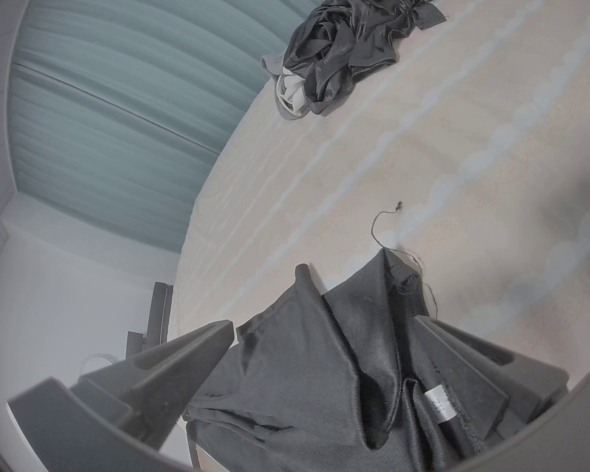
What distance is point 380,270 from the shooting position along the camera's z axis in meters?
0.121

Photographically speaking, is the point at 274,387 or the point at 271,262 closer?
the point at 274,387

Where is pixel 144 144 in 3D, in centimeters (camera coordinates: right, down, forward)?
(-131.7, -75.4, 137.2)

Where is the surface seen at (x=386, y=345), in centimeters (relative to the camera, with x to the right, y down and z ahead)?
(5.6, 7.1, 10.7)

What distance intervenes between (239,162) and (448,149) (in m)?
0.599

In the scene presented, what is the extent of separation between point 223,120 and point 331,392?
1710mm

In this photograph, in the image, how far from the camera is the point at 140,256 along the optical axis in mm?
2154

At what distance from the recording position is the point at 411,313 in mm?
103

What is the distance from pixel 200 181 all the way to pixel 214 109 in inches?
27.74

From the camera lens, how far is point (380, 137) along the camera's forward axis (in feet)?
0.531

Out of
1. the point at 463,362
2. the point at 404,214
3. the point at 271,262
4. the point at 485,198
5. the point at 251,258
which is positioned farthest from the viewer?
the point at 251,258

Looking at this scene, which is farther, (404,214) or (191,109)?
(191,109)

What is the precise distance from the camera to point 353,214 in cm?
16.6

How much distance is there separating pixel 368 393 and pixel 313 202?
185 mm

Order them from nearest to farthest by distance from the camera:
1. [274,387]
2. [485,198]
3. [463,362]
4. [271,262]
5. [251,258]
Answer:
[463,362] → [485,198] → [274,387] → [271,262] → [251,258]

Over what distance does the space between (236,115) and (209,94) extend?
0.258 meters

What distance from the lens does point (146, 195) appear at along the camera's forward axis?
175.0 centimetres

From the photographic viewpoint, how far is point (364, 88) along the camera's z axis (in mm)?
203

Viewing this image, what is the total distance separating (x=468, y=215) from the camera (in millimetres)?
90

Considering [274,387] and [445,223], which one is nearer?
[445,223]

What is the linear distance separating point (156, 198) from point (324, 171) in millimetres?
2190

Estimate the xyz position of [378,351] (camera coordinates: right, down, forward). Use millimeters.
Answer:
(53, 76, 110)

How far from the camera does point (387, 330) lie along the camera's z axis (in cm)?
10.9
